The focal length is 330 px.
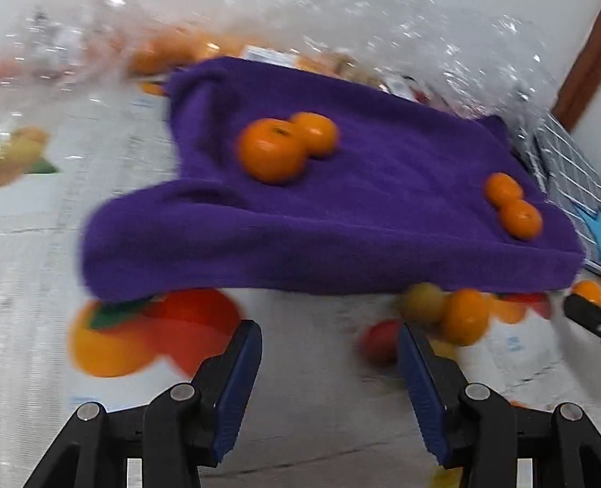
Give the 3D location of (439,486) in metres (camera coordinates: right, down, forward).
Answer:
(0.061, 0.111, 0.112)

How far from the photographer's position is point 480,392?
0.07 m

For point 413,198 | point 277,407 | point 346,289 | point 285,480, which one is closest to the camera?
point 285,480

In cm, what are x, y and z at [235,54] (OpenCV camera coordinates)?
(-7.2, -19.8, 30.6)

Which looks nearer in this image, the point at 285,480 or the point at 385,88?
the point at 285,480

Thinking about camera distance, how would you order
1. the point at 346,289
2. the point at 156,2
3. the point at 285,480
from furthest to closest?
the point at 156,2
the point at 346,289
the point at 285,480

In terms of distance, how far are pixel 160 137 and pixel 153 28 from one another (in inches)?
6.34

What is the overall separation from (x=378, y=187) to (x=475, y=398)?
195mm

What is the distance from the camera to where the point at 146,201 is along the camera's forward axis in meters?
0.13

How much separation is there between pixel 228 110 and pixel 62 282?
0.18m

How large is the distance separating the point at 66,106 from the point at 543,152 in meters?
0.54

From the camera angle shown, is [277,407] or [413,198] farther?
[413,198]

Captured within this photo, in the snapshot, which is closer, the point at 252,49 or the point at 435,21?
the point at 252,49

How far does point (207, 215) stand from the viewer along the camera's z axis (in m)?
0.13

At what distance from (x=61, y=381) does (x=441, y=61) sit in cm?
48.8

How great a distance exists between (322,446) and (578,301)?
0.623 ft

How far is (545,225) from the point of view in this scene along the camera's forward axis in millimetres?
263

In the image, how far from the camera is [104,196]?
6.75 inches

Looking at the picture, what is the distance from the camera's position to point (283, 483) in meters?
0.10

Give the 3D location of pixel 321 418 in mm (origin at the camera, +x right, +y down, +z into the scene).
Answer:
(8, 74, 127)

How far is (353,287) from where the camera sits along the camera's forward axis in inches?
6.76

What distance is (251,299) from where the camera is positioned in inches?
6.24

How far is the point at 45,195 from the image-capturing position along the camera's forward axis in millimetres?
158
